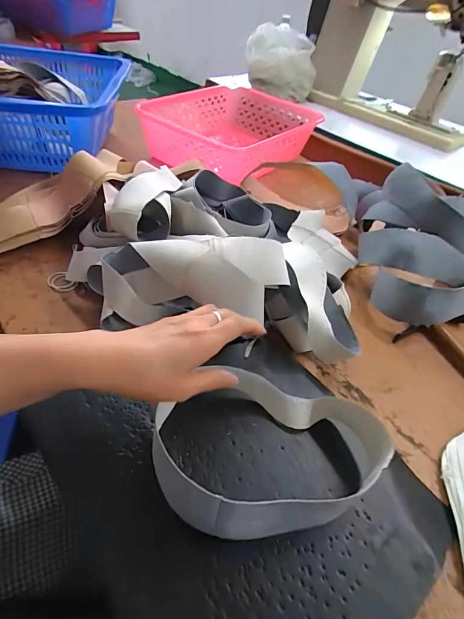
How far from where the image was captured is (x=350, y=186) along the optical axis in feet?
2.30

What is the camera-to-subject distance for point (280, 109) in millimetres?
1009

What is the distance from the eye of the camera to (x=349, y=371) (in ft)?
1.71

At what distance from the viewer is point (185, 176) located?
70.8 cm

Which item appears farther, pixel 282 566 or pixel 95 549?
pixel 95 549

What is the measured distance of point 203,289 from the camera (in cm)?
45.2

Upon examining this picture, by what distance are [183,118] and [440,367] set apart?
2.700ft

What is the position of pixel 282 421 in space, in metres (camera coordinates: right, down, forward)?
(0.056, 0.127, 0.422)

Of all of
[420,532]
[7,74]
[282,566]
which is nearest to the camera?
[282,566]

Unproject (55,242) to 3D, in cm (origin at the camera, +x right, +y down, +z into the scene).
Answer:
(-30.2, -11.4, 59.1)

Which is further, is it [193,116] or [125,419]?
[193,116]

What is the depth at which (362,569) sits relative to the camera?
13.55 inches

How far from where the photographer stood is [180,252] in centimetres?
45.0

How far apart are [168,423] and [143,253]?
224 millimetres

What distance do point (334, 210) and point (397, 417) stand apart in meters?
0.56

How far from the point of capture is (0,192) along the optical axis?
0.69 meters

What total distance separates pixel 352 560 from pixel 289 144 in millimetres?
852

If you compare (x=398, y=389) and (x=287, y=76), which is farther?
(x=287, y=76)

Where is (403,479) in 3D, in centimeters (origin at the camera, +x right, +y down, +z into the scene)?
(18.1, 18.1, 40.9)

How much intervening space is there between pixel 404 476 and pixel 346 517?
89mm

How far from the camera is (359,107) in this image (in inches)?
44.40

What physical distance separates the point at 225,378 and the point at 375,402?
0.851 ft

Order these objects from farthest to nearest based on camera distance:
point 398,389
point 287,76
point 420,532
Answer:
point 287,76 → point 398,389 → point 420,532
